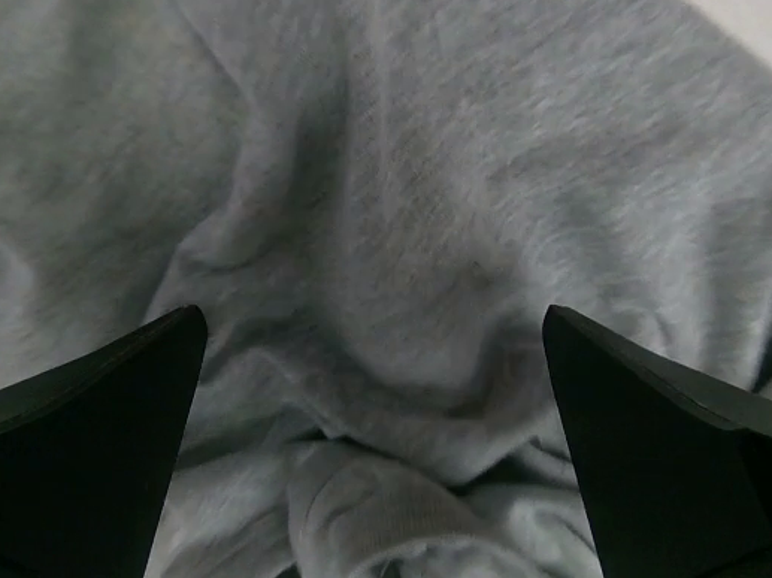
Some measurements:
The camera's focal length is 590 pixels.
The gap from the gripper tips to the grey garment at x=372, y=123 is around 5.2cm.
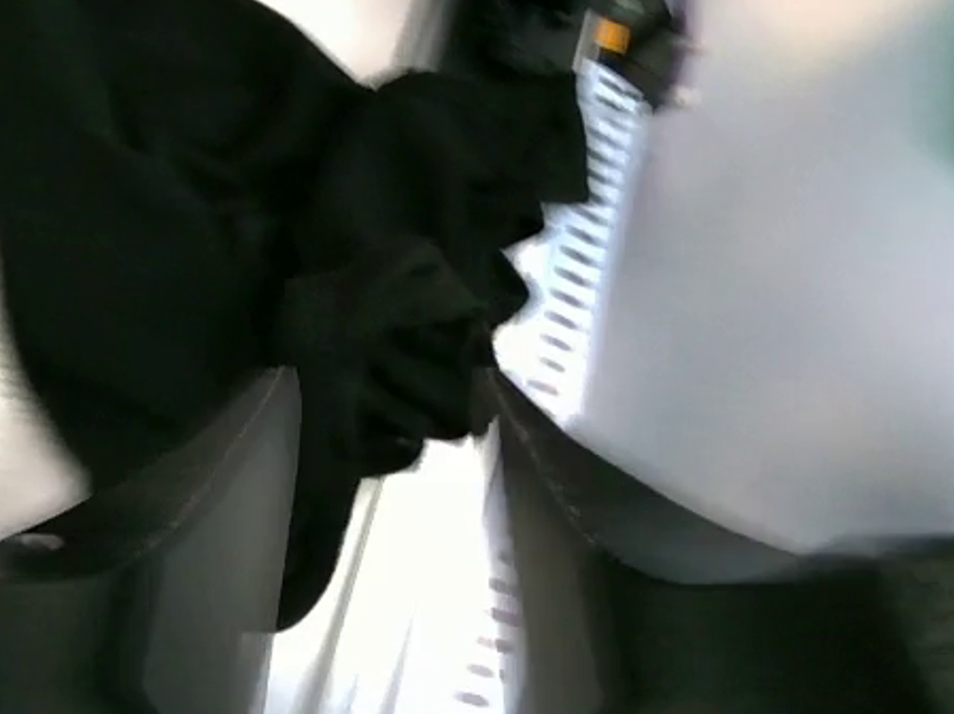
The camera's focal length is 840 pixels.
The gap from the gripper tips to the black garment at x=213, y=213 is around 14.6cm.
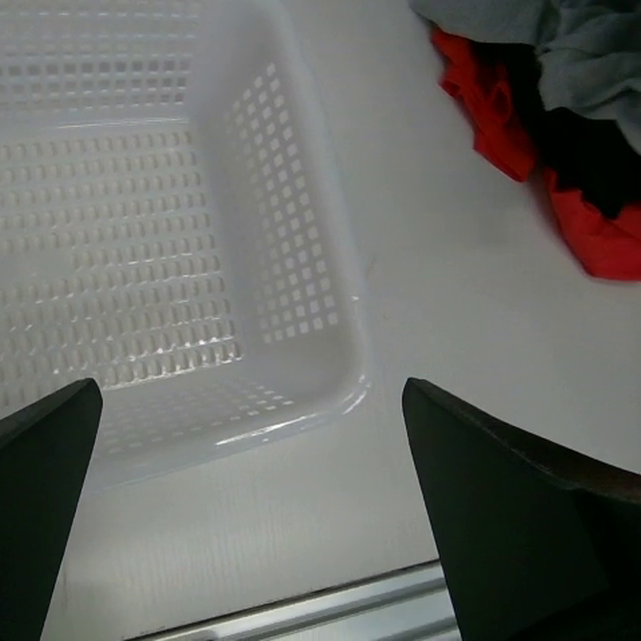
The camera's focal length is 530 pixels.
The gap from the gripper tips to the grey garment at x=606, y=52 is around 44.2cm.
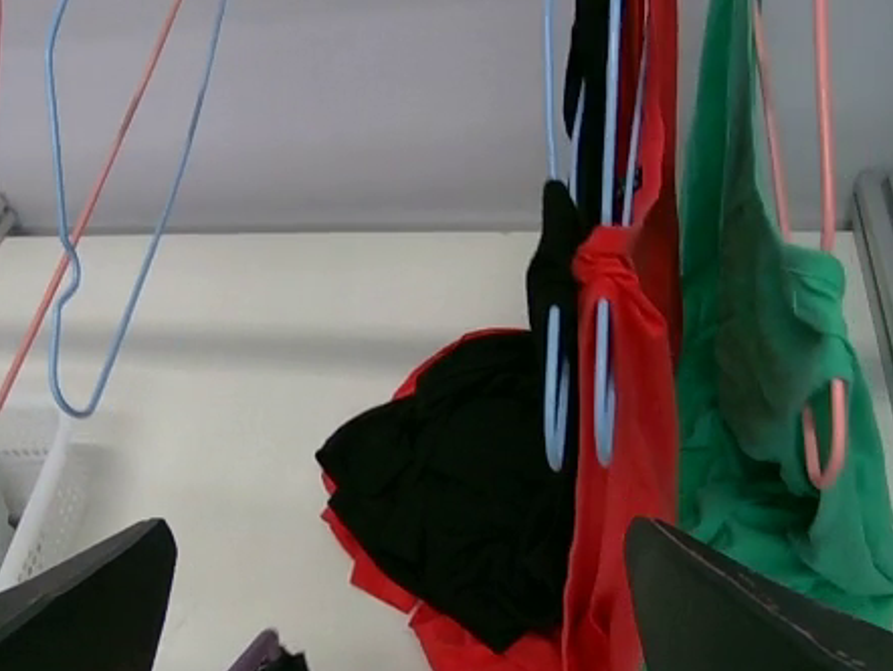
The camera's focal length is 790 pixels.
The gap from the gripper tips to the black garment at x=451, y=498 is around 43.1cm.
